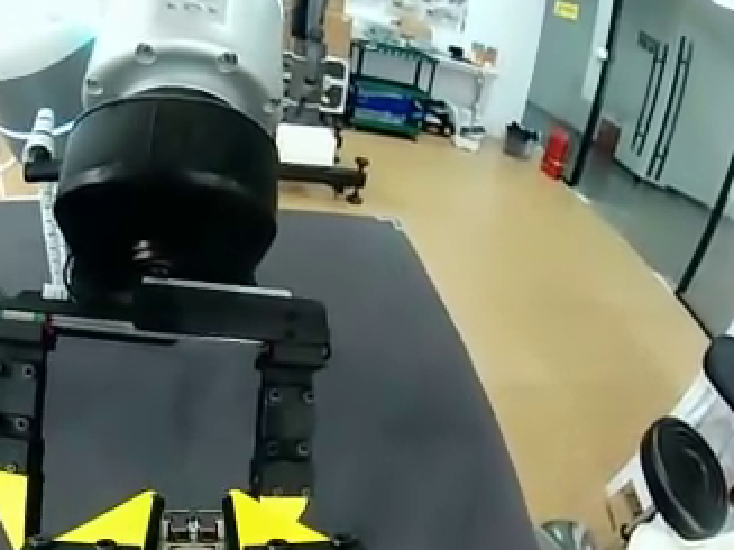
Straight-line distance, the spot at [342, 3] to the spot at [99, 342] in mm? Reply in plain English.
Roughly 3224 mm.
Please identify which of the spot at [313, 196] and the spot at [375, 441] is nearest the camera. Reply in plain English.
The closer one is the spot at [375, 441].
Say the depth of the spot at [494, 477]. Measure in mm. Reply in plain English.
The depth is 374 mm.
